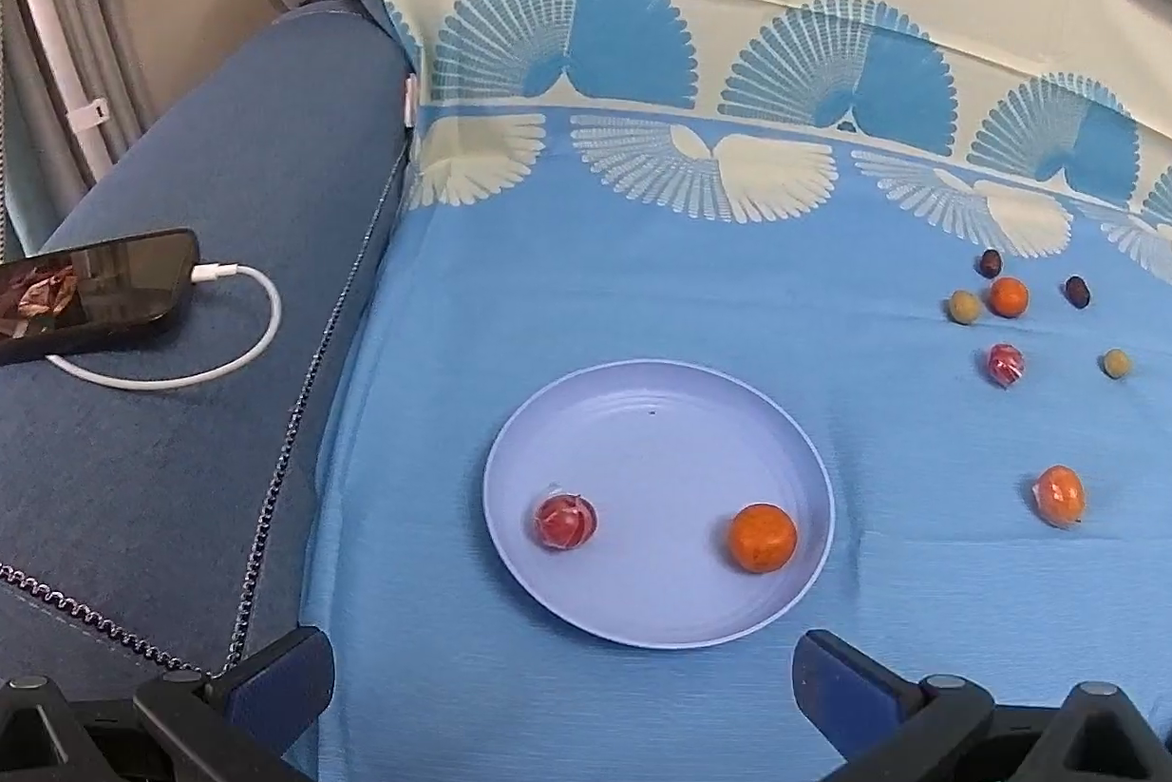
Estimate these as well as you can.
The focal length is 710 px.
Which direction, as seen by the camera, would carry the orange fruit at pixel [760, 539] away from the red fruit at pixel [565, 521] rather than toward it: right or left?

right

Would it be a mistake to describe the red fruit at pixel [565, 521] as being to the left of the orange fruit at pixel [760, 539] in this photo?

no

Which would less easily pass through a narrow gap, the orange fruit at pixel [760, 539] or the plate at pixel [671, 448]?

the plate

